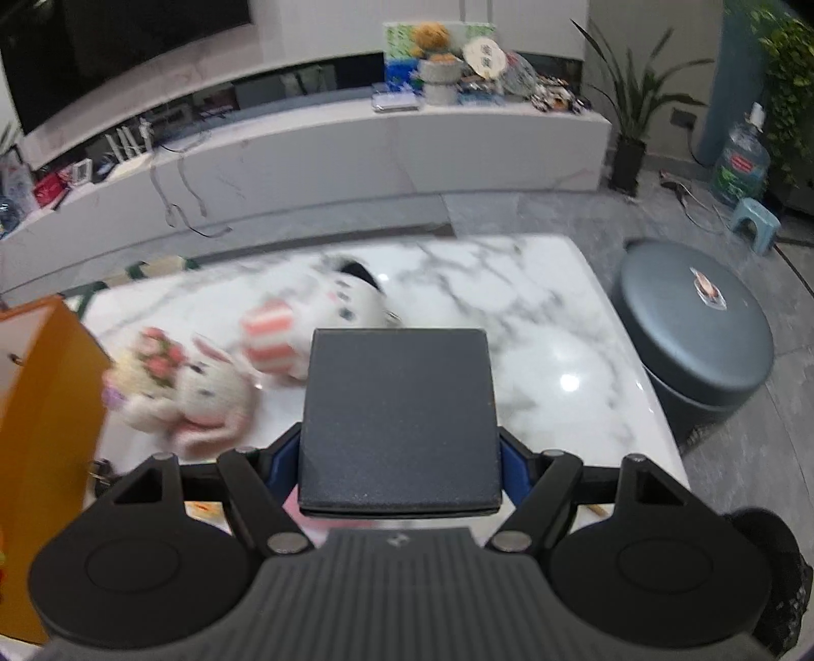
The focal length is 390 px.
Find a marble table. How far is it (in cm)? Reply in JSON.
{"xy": [549, 356], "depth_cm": 29.3}
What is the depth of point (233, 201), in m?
1.217
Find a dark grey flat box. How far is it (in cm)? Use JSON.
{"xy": [399, 416], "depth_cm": 11.4}
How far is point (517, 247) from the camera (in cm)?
38.4
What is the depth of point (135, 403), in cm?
23.1
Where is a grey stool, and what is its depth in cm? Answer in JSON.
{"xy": [696, 335], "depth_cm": 29.7}
